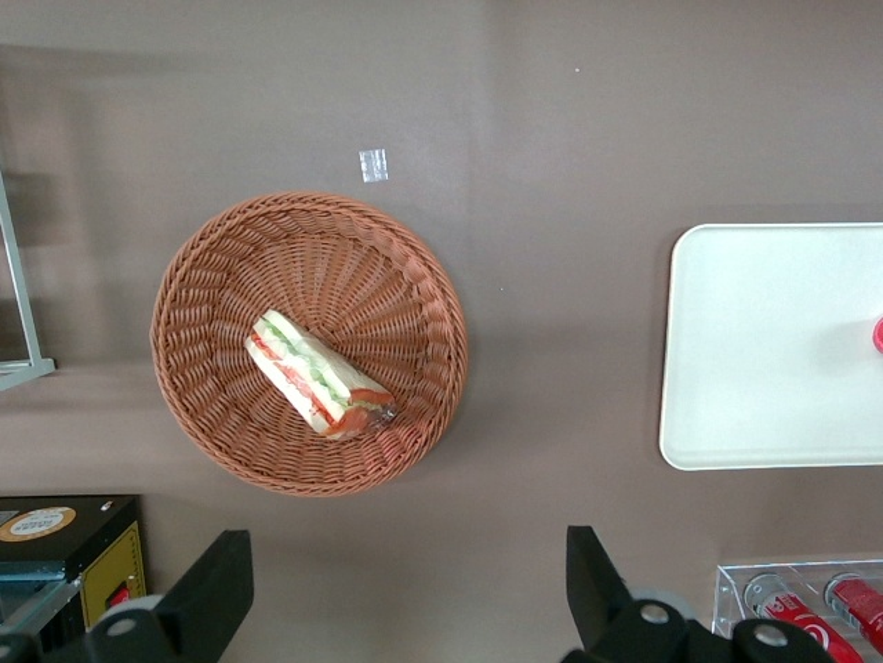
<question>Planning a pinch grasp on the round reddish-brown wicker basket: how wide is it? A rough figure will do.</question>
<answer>29 centimetres</answer>
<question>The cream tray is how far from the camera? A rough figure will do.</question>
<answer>57 centimetres</answer>
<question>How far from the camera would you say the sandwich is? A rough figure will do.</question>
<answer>46 centimetres</answer>
